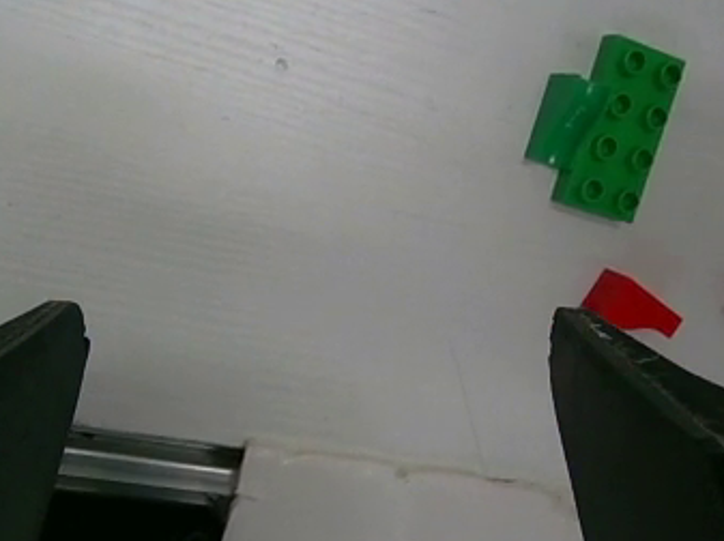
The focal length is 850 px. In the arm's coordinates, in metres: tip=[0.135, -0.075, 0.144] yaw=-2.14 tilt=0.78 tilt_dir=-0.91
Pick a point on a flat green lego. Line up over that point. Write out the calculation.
Flat green lego: at (611, 125)
Where the gripper would land: (199, 214)
Offset right in the image ≈ 0.147 m
Offset up in the image ≈ 0.029 m
Image right, in the arm's axes = (cos(yaw), sin(yaw)) = (cos(-2.14), sin(-2.14)) = (-0.539, -0.842)
Image up, in the arm's axes = (-sin(yaw), cos(yaw)) = (0.842, -0.539)
Move = offset right * image right + offset up * image up = 0.147 * (-0.539, -0.842) + 0.029 * (0.842, -0.539) = (-0.055, -0.139) m
Target = tip + move = (0.135, -0.075) + (-0.055, -0.139) = (0.080, -0.214) m
Length of the move = sqrt((-0.055)^2 + (-0.139)^2) = 0.149 m
Lined up before moving (within 0.02 m)? 0.149 >= 0.02, so no
